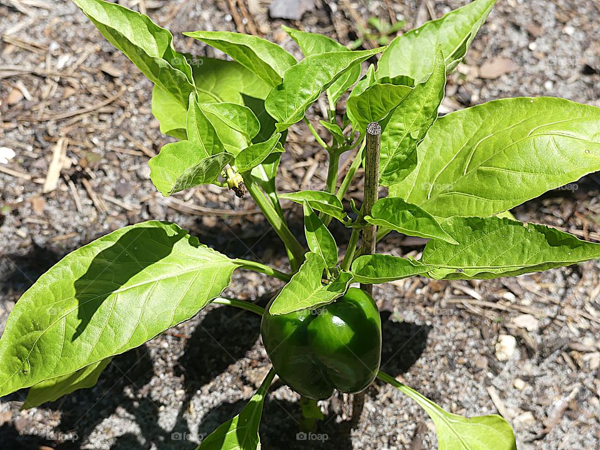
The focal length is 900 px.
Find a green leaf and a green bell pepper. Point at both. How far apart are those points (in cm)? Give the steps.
Green leaf: pixel (410, 125), depth ≈ 46.2 cm
Green bell pepper: pixel (325, 346), depth ≈ 50.0 cm
Difference in the image plane ≈ 12.7 cm
Depth difference = 50.0 - 46.2 = 3.8 cm
Distance = √(difference in the image plane² + depth difference²) = √(12.7² + 3.8²) = 13.3 cm
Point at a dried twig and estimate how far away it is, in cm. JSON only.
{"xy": [55, 165], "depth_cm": 73.6}
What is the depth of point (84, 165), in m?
0.735
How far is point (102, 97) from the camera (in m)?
0.770
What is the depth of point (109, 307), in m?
0.495
